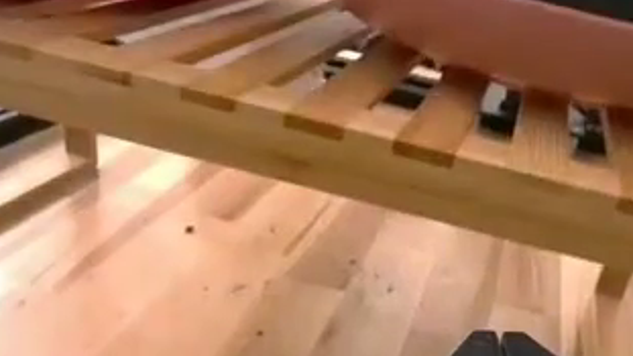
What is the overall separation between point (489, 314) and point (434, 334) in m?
0.05

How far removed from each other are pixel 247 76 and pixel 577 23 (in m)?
0.09

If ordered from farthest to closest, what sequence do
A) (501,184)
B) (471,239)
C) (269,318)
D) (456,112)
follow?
1. (471,239)
2. (269,318)
3. (456,112)
4. (501,184)

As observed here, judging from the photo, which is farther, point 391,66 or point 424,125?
point 391,66

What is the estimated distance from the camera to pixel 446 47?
0.671 ft

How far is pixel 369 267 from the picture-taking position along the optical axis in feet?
1.47

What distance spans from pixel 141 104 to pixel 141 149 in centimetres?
40.3

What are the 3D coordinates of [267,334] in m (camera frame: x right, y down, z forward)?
(-0.026, 0.088, 0.373)

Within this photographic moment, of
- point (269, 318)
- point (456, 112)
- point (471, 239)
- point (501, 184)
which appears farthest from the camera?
point (471, 239)

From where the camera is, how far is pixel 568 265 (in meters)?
0.48

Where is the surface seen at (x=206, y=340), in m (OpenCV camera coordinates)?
(-0.058, 0.088, 0.364)

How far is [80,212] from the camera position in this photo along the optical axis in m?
0.48

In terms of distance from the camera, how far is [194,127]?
0.18 metres

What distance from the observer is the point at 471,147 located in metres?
0.17

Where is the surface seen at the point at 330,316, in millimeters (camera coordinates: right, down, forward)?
(9, 83, 394)

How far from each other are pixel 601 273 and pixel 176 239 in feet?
1.02

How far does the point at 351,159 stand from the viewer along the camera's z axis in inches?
6.75

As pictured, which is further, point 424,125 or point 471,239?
point 471,239

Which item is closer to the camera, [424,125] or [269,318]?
[424,125]

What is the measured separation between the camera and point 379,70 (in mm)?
225

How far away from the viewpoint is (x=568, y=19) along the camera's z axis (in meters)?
0.17

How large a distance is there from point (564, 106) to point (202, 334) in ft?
0.79

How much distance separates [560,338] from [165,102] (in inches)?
12.11
